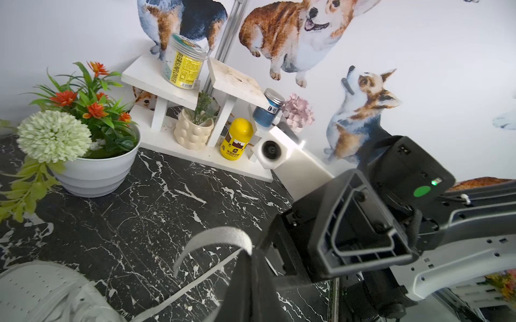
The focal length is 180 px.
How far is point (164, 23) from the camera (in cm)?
47.6
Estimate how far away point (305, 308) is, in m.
0.391
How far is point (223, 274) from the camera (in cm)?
35.5
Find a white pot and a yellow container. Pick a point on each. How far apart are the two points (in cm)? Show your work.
White pot: pixel (190, 134), depth ≈ 49.4 cm
Yellow container: pixel (239, 135), depth ≈ 53.0 cm
Difference across the image ≈ 13.0 cm
Depth difference = 53.0 - 49.4 = 3.6 cm
Distance = sqrt(difference across the image^2 + depth difference^2) = sqrt(13.0^2 + 3.6^2) = 13.5 cm
